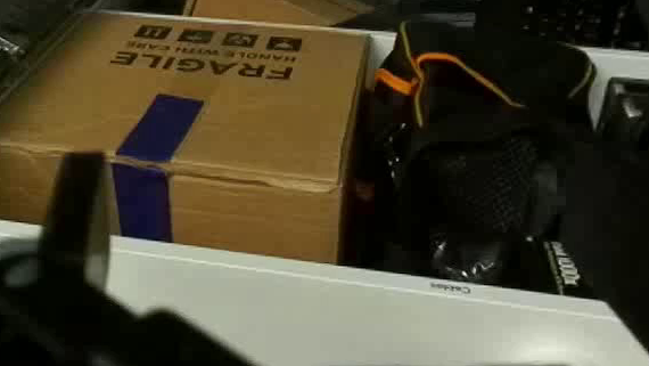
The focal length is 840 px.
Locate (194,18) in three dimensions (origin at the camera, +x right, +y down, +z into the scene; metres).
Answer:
(-0.129, -0.163, 0.814)

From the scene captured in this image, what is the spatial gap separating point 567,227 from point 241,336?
16.34 inches

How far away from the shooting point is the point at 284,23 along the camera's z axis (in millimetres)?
859

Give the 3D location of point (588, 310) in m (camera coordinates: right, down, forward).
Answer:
(0.144, 0.070, 0.490)

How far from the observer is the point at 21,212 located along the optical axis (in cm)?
66.6

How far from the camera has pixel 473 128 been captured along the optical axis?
1.953 feet

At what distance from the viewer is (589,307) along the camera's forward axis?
0.492 m

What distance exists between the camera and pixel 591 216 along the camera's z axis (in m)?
0.159

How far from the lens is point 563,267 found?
610mm

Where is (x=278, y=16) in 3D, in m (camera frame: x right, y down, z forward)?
(-0.048, -0.172, 0.859)

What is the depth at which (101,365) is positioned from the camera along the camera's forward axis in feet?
0.293

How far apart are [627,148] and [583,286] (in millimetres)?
106

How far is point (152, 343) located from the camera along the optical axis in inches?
3.58

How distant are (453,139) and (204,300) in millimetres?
203

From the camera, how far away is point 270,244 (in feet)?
2.008

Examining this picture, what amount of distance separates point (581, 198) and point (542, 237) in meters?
0.470
